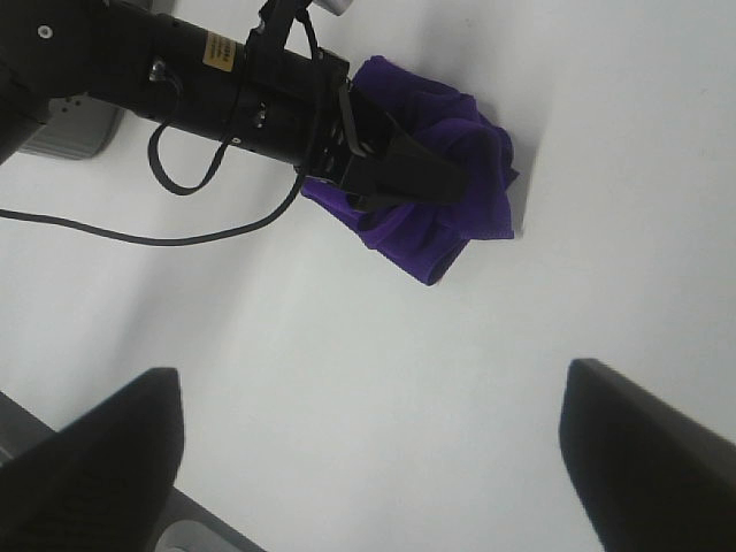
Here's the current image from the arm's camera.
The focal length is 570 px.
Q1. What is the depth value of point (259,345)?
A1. 48.2cm.

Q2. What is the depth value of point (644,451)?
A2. 9.0cm.

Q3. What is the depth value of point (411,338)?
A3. 42.3cm.

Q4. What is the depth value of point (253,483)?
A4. 47.3cm.

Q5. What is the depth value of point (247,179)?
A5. 50.0cm.

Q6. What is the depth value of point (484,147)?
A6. 36.3cm.

